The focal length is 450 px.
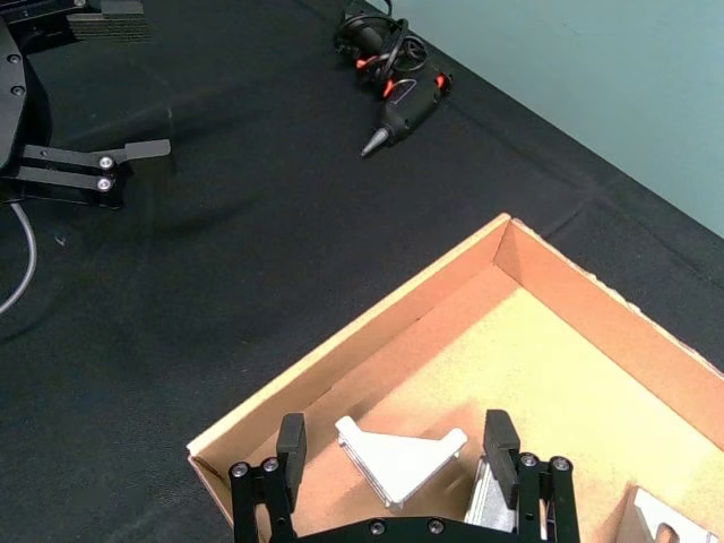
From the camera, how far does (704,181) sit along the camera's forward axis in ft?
1.28

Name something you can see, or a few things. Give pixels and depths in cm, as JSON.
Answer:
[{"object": "silver angle iron", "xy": [398, 464], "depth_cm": 17.6}, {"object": "box", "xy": [373, 341], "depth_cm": 22.8}]

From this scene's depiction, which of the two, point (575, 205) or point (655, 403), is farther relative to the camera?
point (575, 205)

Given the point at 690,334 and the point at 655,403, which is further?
the point at 690,334

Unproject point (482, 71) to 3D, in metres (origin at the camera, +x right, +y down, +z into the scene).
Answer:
(0.129, -0.213, 0.469)

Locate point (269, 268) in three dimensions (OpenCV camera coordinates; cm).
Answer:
(-5.5, -0.2, 27.2)

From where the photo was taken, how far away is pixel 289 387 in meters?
0.19

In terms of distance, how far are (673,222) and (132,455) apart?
0.36 metres

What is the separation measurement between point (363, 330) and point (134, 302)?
0.14m

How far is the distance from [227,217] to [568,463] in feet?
0.78

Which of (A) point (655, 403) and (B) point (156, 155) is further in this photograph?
(A) point (655, 403)

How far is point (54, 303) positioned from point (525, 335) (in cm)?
26.7

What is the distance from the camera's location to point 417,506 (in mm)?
199

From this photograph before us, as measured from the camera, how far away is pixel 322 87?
378mm

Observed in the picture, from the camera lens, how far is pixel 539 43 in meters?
0.41

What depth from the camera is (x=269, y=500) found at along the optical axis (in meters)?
0.12

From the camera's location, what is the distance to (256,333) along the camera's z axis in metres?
0.25

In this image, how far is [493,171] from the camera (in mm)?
329
